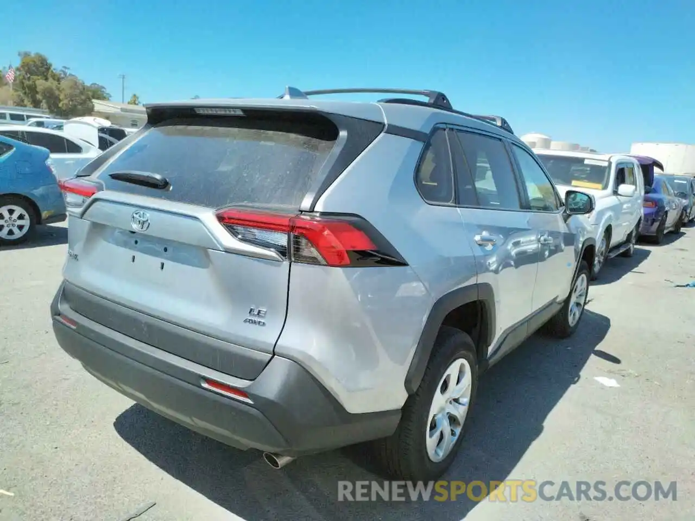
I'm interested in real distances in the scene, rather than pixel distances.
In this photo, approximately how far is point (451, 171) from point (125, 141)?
1778 millimetres

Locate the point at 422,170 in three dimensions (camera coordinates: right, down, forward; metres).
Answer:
(0.36, -0.43, 2.51)

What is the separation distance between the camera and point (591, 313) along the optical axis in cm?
630

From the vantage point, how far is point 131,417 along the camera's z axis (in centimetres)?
322

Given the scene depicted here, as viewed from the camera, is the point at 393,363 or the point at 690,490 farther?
the point at 690,490

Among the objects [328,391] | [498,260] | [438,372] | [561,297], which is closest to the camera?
[328,391]

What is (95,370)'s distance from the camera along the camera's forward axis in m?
2.50

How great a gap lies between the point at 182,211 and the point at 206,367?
2.10 feet

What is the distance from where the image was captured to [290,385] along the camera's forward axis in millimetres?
1947

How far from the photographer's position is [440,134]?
279 centimetres

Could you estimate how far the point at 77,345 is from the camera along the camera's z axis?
2.55 meters

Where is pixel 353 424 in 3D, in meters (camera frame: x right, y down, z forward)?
(0.02, 0.66, 2.14)

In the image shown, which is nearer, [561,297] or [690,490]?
[690,490]

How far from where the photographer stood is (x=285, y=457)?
2148 mm

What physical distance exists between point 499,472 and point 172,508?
173 cm

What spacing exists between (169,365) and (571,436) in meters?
2.60

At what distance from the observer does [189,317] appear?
7.10 ft

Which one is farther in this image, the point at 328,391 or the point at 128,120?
the point at 128,120

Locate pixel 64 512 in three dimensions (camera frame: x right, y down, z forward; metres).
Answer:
(-1.28, 1.14, 2.38)

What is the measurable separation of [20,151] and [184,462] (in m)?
6.63

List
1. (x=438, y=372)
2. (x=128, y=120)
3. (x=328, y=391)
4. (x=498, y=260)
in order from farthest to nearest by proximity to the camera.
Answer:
(x=128, y=120)
(x=498, y=260)
(x=438, y=372)
(x=328, y=391)

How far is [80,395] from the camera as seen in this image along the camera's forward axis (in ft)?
11.2

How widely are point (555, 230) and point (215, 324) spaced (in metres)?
2.97
